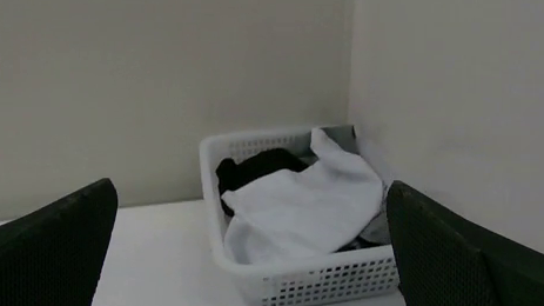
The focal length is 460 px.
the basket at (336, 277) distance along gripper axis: 13.2 centimeters
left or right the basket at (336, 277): right
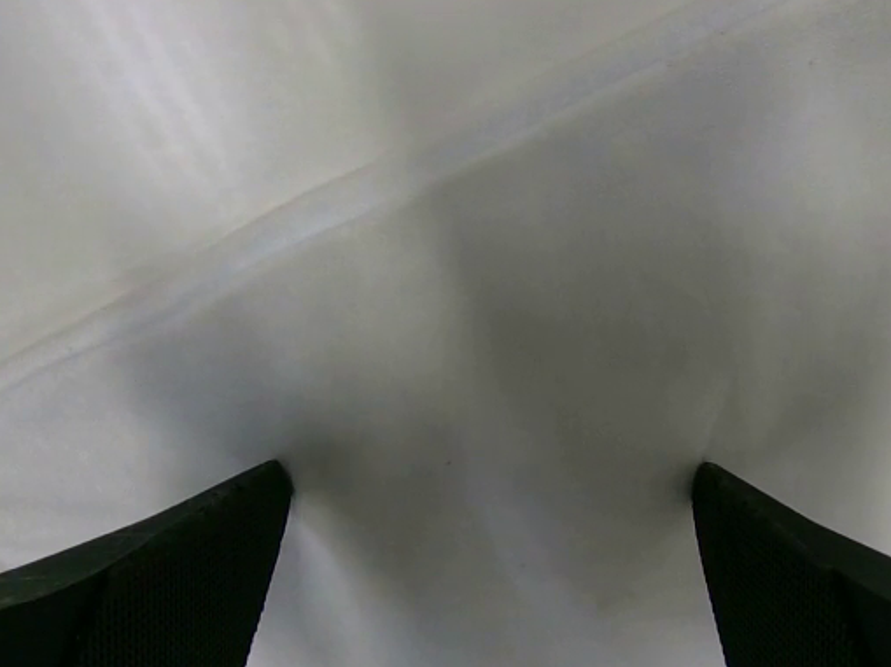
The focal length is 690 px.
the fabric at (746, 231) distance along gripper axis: 1.9 centimeters
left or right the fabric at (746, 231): right
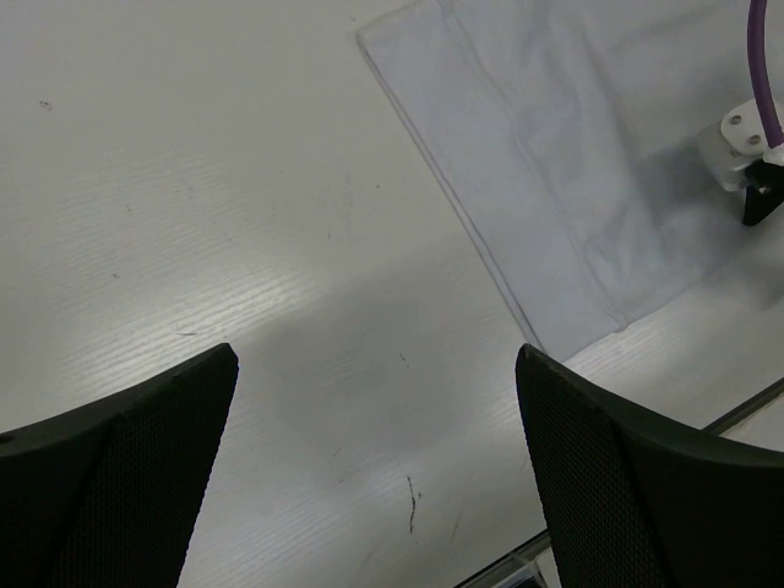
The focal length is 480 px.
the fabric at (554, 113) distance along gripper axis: 28.1 centimeters
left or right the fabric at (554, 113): right
